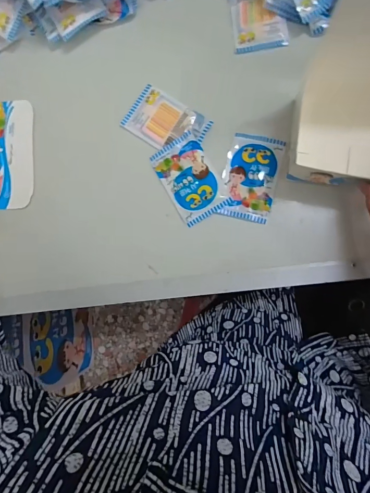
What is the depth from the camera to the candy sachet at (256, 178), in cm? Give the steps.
Edge pixels: (259, 135), (240, 219)
Physical size parallel to the image plane ≈ 10.5 cm
Size in pixels = √((259 - 240)² + (219 - 135)²) = 86 px
Focal length ≈ 330 px
Distance = focal length · physical size / size in pixels = 330 · 10.5 / 86 = 40.3 cm
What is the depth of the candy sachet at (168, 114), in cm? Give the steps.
Edge pixels: (136, 99), (197, 137)
Physical size parallel to the image plane ≈ 9.1 cm
Size in pixels = √((197 - 136)² + (137 - 99)²) = 72 px
Distance = focal length · physical size / size in pixels = 330 · 9.1 / 72 = 41.7 cm
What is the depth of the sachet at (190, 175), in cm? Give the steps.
Edge pixels: (177, 138), (219, 210)
Physical size parallel to the image plane ≈ 10.3 cm
Size in pixels = √((219 - 177)² + (210 - 138)²) = 83 px
Distance = focal length · physical size / size in pixels = 330 · 10.3 / 83 = 41.0 cm
